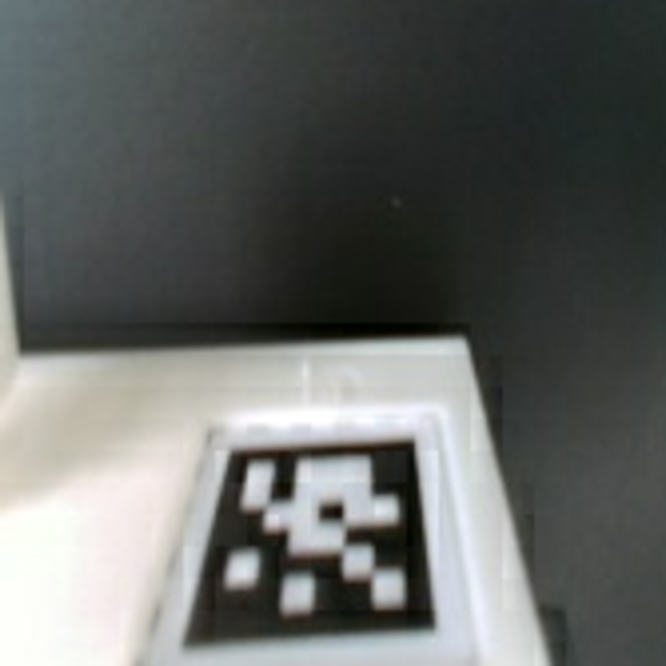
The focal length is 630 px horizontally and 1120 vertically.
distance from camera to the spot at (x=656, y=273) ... 10 cm
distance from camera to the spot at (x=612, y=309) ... 10 cm
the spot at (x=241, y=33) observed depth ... 10 cm
